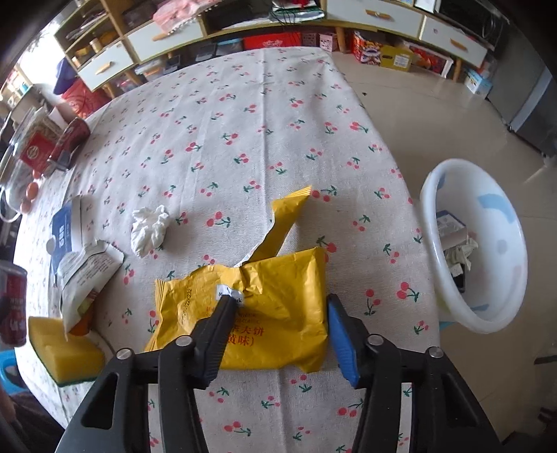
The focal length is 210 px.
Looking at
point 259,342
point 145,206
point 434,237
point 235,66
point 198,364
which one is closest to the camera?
point 198,364

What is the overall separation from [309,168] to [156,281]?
5.70 inches

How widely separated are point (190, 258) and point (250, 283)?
0.209 ft

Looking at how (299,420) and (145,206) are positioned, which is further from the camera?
(145,206)

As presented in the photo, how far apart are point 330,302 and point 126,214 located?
19.1 cm

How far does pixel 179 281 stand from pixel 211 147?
0.122 metres

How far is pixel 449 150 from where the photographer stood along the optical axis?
523mm

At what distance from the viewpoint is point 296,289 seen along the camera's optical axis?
10.6 cm

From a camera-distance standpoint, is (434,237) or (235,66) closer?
(434,237)

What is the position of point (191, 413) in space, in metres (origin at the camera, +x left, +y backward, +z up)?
(0.025, -0.042, -0.047)

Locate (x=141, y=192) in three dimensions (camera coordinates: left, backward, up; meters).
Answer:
(0.131, -0.169, 0.050)

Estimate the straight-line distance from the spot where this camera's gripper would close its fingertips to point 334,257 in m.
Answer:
0.045

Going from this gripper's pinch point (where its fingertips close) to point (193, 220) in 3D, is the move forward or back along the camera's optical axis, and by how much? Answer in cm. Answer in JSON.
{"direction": "forward", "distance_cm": 2.4}

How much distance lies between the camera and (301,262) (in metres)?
0.107

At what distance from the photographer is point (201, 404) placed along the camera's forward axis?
0.113m

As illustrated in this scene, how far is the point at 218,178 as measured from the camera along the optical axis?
6.38 inches

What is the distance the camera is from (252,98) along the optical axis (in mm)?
188

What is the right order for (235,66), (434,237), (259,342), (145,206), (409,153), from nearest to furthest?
(259,342)
(434,237)
(145,206)
(235,66)
(409,153)

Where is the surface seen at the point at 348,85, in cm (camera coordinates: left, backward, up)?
(-8.2, -19.6, 19.2)

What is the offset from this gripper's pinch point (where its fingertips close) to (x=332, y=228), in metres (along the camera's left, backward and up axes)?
(-0.035, -0.014, 0.048)

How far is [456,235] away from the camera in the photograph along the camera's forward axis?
0.210 m

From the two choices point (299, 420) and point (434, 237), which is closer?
point (299, 420)

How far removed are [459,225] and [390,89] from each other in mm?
770

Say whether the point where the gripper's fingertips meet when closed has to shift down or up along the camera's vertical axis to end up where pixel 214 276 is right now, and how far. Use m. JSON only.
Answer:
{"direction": "up", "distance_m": 0.020}

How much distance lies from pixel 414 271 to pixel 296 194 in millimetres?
101

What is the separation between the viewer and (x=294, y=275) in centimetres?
10.7

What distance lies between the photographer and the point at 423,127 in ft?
1.824
